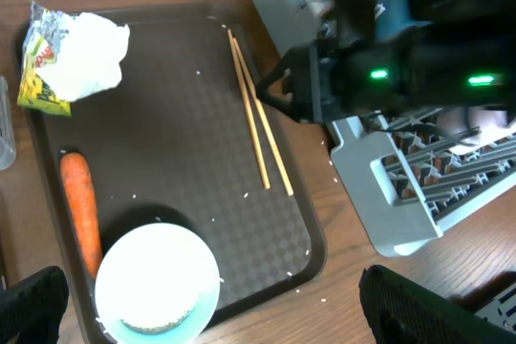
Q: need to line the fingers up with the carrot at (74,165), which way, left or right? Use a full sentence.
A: The side of the gripper that the carrot is on is the left.
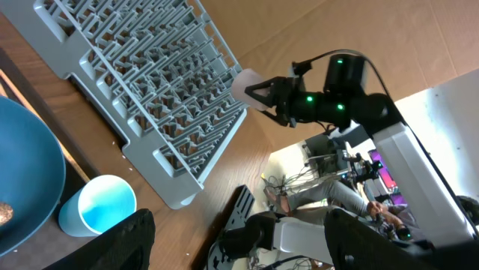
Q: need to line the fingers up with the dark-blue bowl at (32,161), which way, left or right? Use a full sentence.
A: The side of the gripper that the dark-blue bowl is on is the left.
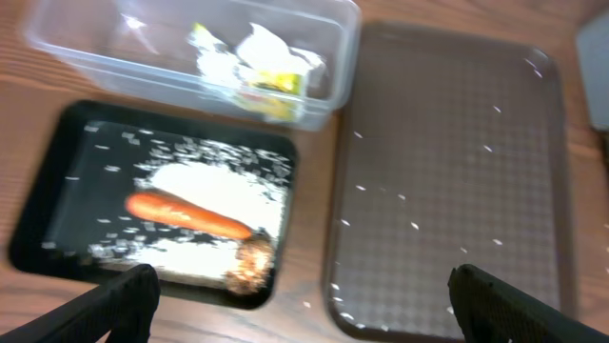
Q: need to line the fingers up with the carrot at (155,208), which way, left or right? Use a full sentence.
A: The side of the gripper that the carrot is on is the left.
